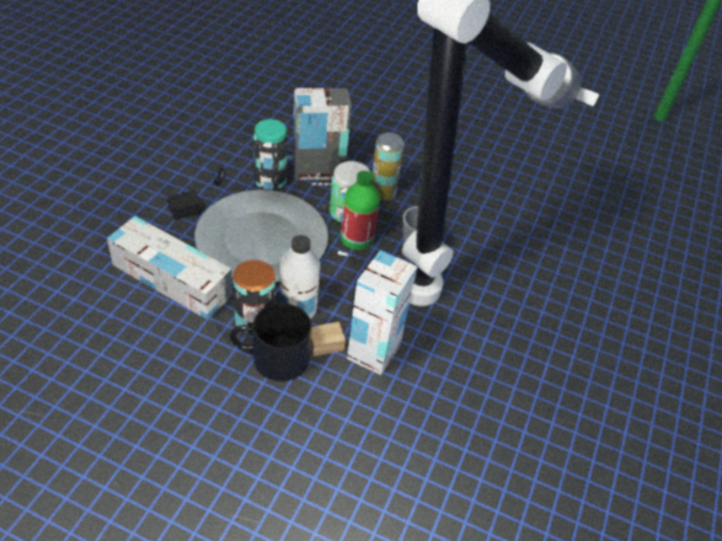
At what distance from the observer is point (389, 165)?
1417mm

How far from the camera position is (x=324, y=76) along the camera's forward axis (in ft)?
5.817

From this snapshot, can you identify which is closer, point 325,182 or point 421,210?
point 421,210

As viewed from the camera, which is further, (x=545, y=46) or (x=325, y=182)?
(x=545, y=46)

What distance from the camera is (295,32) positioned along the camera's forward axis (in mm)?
1900

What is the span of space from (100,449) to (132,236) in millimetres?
373

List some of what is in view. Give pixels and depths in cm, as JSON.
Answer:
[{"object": "mug", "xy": [279, 333], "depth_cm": 122.6}, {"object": "jar", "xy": [271, 154], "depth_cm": 140.7}, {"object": "plate", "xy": [258, 228], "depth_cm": 139.8}, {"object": "can", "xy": [388, 164], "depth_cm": 141.5}]

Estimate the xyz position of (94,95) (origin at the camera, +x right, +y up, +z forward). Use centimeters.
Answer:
(-59.1, 38.8, 164.0)

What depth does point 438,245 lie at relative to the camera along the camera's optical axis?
122.0 cm

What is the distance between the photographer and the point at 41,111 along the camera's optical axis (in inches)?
62.39

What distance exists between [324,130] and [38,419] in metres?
0.719

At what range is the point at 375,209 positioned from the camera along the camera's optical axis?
1332 millimetres

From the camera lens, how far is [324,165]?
149.2 cm

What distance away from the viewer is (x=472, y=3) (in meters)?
0.860

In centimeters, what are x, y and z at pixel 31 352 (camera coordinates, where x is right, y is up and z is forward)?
(-52.0, -12.9, 116.7)

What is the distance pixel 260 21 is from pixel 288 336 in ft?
3.385

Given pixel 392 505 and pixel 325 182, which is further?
pixel 325 182

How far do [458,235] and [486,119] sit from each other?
40.2 cm
